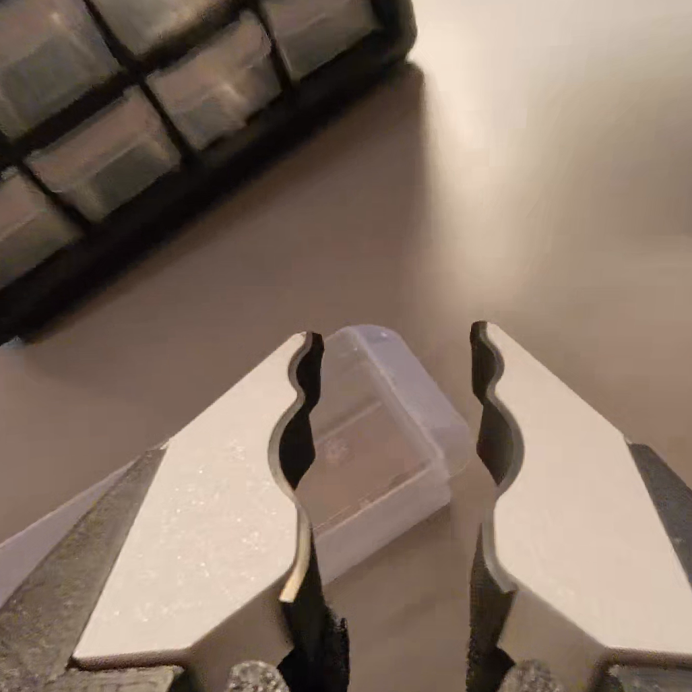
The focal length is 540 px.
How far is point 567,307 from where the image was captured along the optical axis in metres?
0.196

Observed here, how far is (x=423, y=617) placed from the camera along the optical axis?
0.510 ft

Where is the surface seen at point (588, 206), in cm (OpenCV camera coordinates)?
(10.0, -5.5, 21.7)

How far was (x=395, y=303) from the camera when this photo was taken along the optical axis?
222 mm

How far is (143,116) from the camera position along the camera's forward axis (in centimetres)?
25.4

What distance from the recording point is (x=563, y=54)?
271 mm

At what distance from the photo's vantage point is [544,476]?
0.082 metres

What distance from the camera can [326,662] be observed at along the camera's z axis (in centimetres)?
15.2

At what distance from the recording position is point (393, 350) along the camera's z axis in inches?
8.05

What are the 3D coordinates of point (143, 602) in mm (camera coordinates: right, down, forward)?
(-25, 33, 68)

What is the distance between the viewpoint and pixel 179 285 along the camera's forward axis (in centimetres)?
26.7
